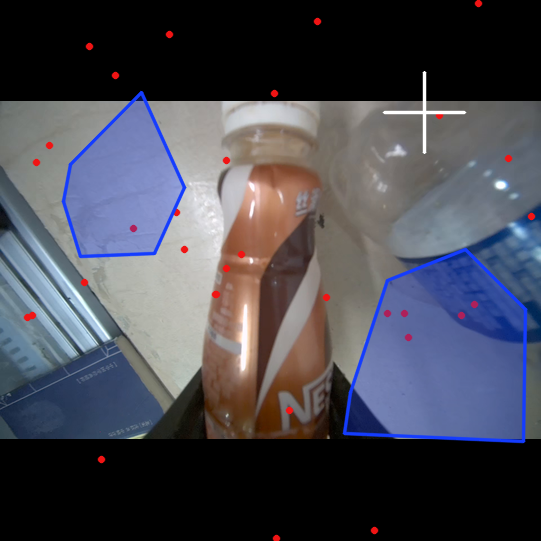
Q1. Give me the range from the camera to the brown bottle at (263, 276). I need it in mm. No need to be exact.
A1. The camera is 58 mm from the brown bottle at (263, 276).

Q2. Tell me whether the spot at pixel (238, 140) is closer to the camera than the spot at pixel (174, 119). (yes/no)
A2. yes

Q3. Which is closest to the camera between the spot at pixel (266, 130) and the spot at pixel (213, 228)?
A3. Going with the spot at pixel (266, 130).

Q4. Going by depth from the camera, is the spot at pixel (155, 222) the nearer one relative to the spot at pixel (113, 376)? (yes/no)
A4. yes

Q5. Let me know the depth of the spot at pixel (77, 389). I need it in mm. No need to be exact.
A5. 176 mm, roughly.

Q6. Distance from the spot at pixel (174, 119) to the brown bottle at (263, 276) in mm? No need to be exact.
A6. approx 106 mm

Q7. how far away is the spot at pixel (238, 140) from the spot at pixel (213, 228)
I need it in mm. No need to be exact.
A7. approx 65 mm

